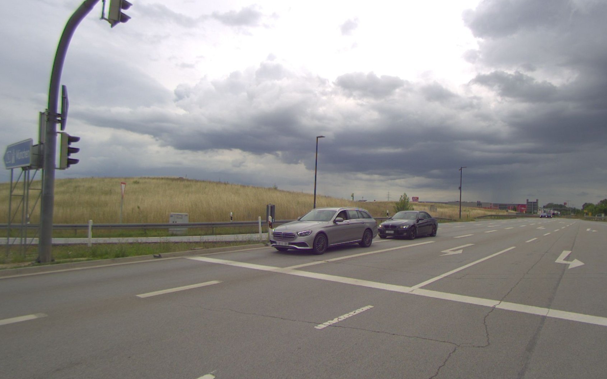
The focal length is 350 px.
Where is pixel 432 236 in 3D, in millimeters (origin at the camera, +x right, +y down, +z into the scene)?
(6050, 2148, 16469)

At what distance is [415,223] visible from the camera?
17489mm

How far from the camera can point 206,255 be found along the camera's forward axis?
408 inches

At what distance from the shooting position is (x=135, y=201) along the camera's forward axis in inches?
1098

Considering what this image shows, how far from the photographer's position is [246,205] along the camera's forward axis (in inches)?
1224

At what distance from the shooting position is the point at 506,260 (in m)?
9.63

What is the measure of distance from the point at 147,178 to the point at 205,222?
3527cm

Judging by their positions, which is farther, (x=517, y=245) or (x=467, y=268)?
(x=517, y=245)

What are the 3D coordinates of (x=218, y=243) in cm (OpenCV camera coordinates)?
(-307, 190, 1294)

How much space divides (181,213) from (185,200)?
330 inches

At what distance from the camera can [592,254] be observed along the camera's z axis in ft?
35.7

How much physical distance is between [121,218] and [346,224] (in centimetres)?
1961

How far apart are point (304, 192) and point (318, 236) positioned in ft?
107

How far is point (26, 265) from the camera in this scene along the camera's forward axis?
8.29 metres

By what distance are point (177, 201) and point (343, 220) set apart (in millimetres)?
20908

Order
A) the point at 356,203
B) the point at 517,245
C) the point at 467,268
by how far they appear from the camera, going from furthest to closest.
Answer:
the point at 356,203, the point at 517,245, the point at 467,268

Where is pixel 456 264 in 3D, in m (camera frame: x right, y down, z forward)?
(3.89, 1.83, 8.88)

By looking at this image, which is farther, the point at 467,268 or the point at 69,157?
the point at 69,157

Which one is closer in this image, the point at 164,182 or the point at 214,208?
the point at 214,208

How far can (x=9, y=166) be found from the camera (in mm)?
11889

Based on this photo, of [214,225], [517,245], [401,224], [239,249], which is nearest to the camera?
[239,249]

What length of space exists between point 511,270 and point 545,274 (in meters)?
0.67

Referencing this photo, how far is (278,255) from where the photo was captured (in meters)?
10.4
